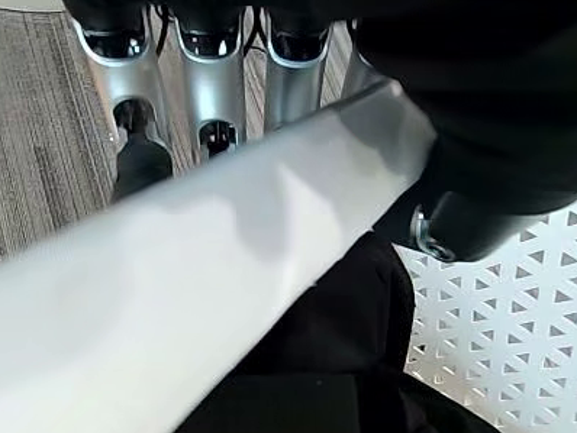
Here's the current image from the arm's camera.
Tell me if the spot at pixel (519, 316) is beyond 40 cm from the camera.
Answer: no
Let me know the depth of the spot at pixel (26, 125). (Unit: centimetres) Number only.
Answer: 72.1
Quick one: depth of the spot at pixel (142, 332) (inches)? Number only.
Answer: 2.4
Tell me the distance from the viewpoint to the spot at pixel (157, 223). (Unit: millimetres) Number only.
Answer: 62
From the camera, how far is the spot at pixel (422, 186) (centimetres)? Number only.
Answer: 10.0
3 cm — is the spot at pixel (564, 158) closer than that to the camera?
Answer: no
